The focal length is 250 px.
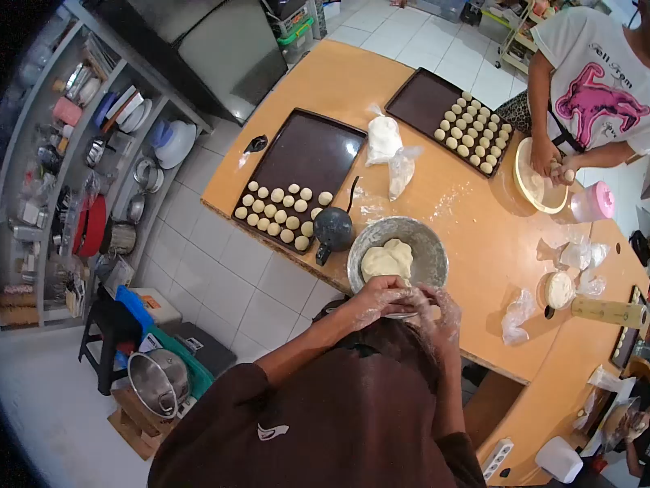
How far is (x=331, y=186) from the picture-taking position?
630 millimetres

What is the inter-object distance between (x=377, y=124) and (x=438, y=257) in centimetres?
37.5

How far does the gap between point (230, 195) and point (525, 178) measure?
2.909ft

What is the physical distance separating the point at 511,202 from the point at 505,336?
387 mm

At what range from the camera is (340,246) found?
617 mm

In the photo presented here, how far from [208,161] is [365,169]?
1.306 m

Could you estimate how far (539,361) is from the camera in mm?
494

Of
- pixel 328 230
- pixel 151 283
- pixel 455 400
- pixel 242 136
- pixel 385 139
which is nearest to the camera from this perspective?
pixel 455 400

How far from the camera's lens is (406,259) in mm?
550

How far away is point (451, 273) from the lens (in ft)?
1.920

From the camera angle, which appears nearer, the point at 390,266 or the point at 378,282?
the point at 378,282

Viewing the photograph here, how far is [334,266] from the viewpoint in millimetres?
617

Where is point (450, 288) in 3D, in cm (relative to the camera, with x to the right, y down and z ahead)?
(32.3, 11.6, 58.4)

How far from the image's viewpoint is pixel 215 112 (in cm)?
136.9

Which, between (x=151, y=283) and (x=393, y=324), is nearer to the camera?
(x=393, y=324)

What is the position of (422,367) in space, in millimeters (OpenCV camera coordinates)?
(172, 224, 389)

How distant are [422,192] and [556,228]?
481 mm

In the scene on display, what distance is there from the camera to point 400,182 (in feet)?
1.873

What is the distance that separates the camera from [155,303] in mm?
1311

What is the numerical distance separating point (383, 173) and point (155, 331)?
1343 mm

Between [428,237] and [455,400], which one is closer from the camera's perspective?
[455,400]

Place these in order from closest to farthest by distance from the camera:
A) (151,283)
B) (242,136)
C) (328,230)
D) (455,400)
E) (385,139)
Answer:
(455,400) → (328,230) → (385,139) → (242,136) → (151,283)

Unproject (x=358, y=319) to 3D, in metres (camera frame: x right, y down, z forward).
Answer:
(0.055, 0.125, 0.401)
